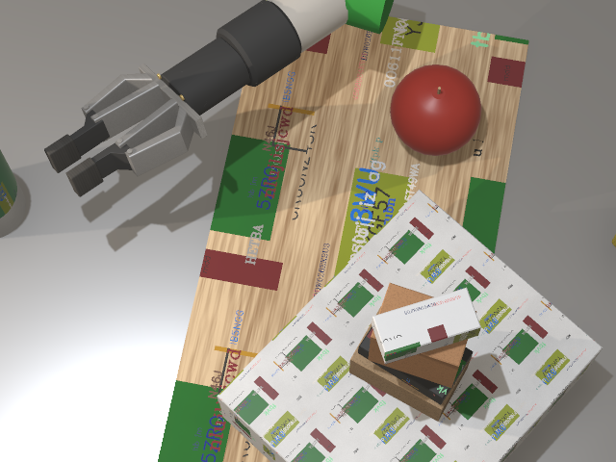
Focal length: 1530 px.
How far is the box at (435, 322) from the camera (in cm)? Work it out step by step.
Actual size ≈ 7.1 cm
Opposite edges: (377, 340), (475, 310)
Apparent size = √((475 - 377)² + (340 - 310)²) = 102 px
Depth = focal length × actual size / apparent size = 1530 × 7.1 / 102 = 106.5 cm
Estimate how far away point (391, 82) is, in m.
1.369
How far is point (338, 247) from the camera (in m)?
1.319
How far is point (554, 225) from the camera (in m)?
1.325
